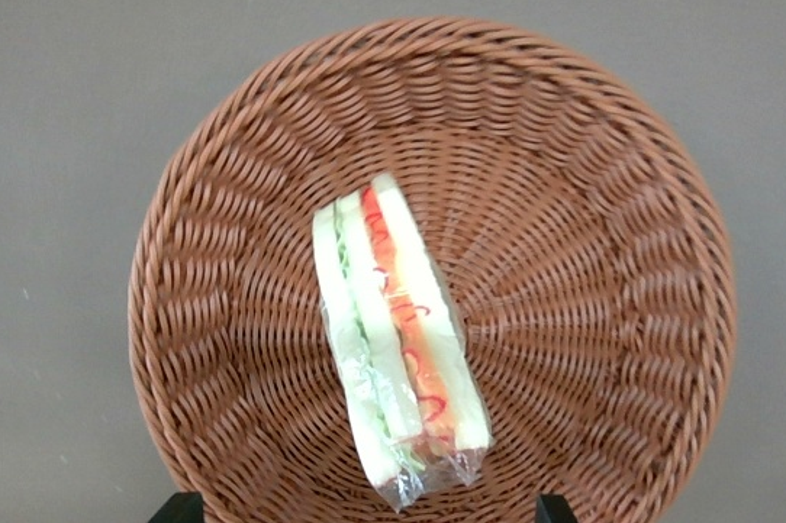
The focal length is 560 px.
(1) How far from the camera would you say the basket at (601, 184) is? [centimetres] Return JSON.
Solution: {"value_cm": 29.1}
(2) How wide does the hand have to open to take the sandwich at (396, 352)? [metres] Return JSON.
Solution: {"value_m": 0.052}
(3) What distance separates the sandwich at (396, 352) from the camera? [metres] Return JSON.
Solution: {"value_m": 0.221}
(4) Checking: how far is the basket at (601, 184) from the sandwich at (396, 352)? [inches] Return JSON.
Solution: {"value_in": 5.9}
